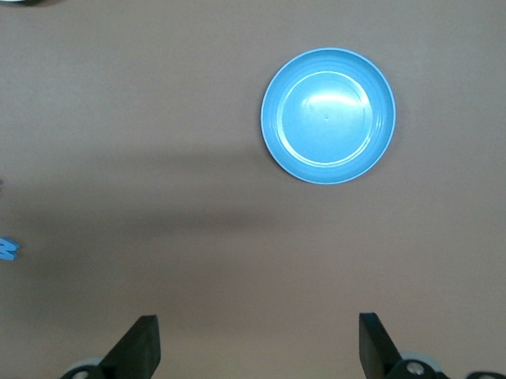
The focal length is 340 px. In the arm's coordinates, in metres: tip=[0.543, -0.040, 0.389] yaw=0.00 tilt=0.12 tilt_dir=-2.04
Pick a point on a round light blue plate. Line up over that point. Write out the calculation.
Round light blue plate: at (328, 115)
Where the gripper would land: (286, 179)
Gap right in the image ≈ 0.065 m
Gap up in the image ≈ 0.098 m
Image right, in the arm's axes = (cos(yaw), sin(yaw)) = (cos(0.00), sin(0.00)) = (1.000, 0.000)
Image up, in the arm's axes = (-sin(yaw), cos(yaw)) = (0.000, 1.000)
Move = gap right · image right + gap up · image up = 0.065 · (1.000, 0.000) + 0.098 · (0.000, 1.000) = (0.065, 0.098) m
New position = tip + move = (0.543, -0.040) + (0.065, 0.098) = (0.608, 0.058) m
Length of the move = √(0.065² + 0.098²) = 0.118 m
Lined up to begin with (within 0.02 m)? 0.118 ≥ 0.02, so no
